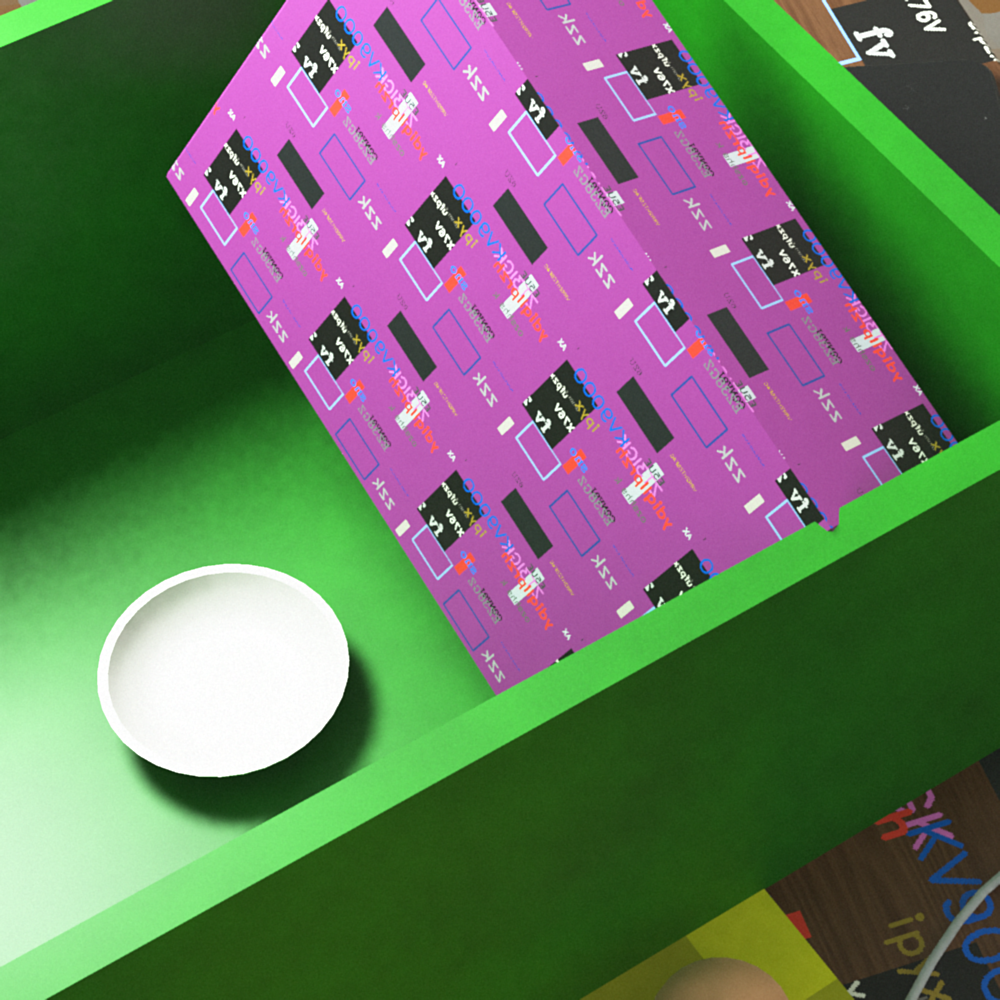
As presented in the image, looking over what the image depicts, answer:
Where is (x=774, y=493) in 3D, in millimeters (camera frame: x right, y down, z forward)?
(70, -2, 601)

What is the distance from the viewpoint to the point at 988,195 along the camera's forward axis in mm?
883

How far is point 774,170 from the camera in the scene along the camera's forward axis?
733mm

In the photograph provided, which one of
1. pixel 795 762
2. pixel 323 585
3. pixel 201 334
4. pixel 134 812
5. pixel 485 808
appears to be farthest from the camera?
pixel 201 334

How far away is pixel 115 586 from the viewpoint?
79.1 centimetres

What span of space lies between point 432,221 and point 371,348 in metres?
0.052

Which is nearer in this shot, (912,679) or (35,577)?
(912,679)

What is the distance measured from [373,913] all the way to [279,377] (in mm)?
304

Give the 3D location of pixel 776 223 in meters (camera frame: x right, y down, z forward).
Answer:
(0.075, -0.075, 0.640)

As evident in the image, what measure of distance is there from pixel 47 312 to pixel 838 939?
1.097 feet

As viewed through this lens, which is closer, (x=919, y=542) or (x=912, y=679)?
(x=919, y=542)

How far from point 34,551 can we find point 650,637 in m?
0.298

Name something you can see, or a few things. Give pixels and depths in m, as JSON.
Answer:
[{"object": "bowl", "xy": [223, 670], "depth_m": 0.765}]

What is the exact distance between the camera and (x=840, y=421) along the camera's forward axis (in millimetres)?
614

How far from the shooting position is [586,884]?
2.110 ft

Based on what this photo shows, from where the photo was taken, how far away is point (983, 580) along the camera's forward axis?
0.648 metres

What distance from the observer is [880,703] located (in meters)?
0.669

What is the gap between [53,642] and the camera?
778 mm
